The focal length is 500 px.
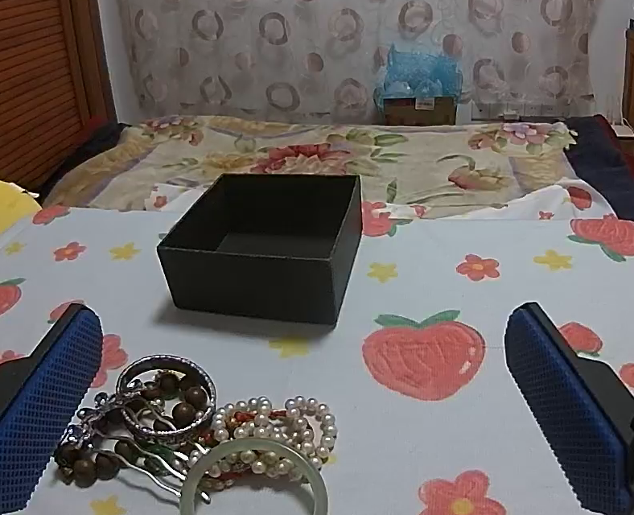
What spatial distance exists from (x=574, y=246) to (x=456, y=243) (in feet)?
0.35

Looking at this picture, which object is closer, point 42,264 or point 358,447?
point 358,447

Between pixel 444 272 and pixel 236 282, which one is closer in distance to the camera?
pixel 236 282

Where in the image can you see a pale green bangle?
(254, 505)

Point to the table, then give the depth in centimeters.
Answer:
(468,441), 25.5 centimeters

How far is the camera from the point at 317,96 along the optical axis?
220.0 cm

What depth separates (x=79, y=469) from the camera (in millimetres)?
239

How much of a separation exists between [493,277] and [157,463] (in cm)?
27.4

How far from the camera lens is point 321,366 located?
317mm

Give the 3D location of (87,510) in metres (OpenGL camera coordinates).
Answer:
(-0.122, -0.145, -0.227)

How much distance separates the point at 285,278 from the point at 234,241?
0.13 m

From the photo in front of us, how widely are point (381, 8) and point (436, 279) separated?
191.5 centimetres

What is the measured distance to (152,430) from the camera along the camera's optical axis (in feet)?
0.84

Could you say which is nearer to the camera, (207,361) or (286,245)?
(207,361)

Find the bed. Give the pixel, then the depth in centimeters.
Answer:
(308,143), 142.6 centimeters

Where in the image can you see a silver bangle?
(167, 372)

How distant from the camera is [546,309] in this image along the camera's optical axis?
333 mm

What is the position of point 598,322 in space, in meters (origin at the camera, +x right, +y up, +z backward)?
(0.199, -0.054, -0.312)

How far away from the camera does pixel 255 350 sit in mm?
335

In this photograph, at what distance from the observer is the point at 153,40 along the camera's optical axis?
2159 mm

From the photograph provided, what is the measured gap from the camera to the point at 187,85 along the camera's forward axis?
2.27 metres
